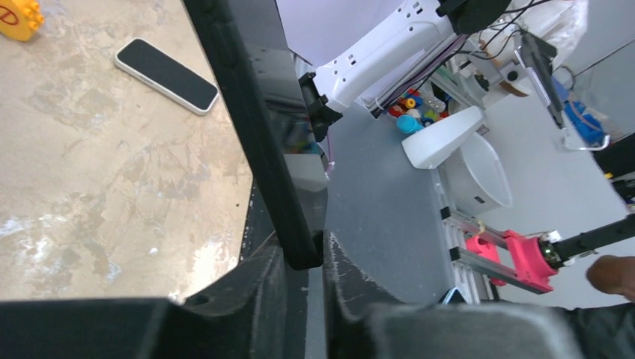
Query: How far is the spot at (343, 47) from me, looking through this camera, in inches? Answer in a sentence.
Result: From the viewpoint of this photo, the spot at (343, 47) is 30.1 in away.
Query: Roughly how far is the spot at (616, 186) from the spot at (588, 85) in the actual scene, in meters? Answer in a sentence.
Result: The direct distance between the spot at (616, 186) and the spot at (588, 85) works out to 0.982 m.
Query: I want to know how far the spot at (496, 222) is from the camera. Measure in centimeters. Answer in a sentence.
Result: The spot at (496, 222) lies at roughly 246.3 cm from the camera.
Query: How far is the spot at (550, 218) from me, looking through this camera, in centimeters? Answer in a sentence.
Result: Seen from the camera, the spot at (550, 218) lies at a depth of 216.8 cm.
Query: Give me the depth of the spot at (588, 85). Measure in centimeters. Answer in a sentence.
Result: Relative to the camera, the spot at (588, 85) sits at a depth of 255.6 cm.
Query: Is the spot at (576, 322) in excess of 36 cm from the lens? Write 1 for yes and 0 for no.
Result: 1
